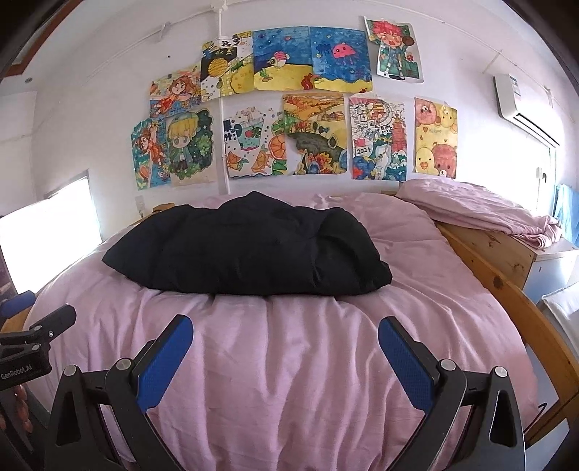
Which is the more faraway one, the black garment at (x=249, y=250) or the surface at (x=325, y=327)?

black garment at (x=249, y=250)

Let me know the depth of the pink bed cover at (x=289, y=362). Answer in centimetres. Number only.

22.6

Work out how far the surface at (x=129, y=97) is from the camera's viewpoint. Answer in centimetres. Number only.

75.0

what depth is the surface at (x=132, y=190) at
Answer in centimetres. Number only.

98.4

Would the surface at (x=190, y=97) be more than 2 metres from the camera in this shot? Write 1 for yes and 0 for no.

0

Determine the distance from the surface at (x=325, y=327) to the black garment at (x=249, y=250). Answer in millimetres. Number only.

157

